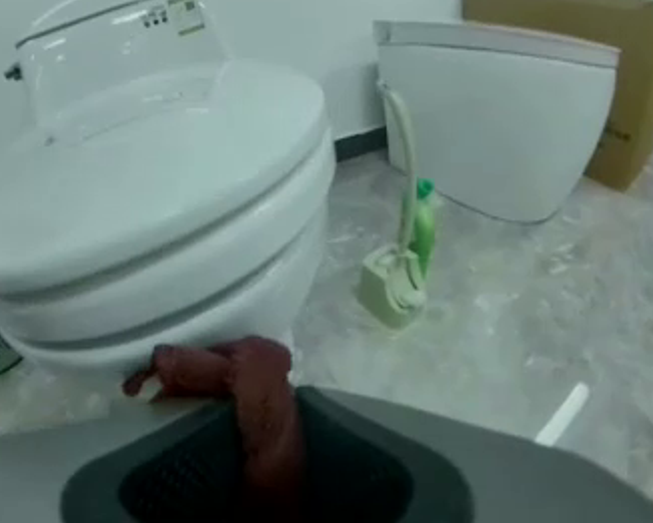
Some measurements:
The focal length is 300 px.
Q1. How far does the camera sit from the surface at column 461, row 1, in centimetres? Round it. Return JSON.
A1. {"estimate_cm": 104}

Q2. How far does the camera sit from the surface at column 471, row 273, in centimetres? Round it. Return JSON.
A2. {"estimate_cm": 69}

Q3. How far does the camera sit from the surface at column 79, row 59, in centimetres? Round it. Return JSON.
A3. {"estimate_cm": 35}

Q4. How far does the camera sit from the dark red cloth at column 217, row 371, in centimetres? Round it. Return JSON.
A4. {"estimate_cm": 10}

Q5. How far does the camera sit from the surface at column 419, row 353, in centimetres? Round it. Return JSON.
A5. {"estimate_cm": 55}

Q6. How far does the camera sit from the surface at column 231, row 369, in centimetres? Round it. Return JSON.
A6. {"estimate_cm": 10}

